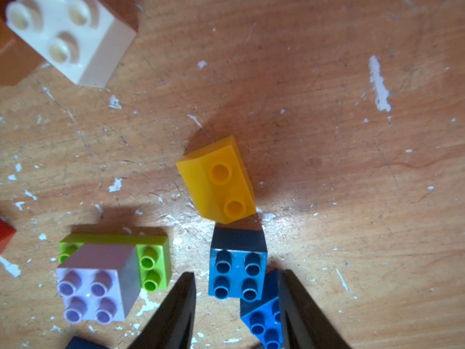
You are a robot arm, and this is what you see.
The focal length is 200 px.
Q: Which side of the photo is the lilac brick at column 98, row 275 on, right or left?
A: left
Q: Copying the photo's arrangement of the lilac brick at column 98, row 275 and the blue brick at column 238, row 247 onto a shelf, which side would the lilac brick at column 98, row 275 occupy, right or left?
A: left
